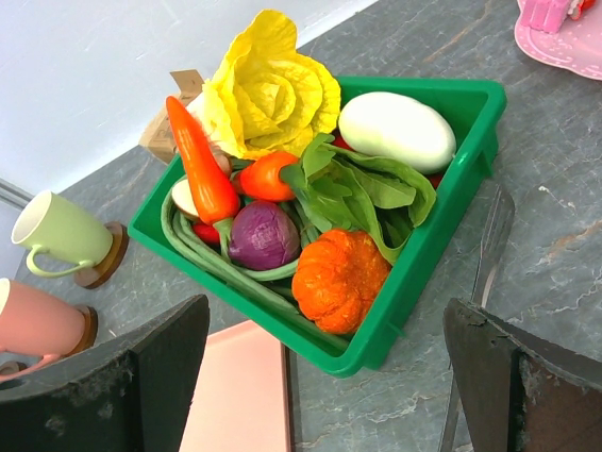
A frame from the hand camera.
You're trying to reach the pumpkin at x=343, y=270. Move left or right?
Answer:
Pretty sure it's right.
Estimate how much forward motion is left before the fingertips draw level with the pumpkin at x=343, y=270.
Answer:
About 3.8in.
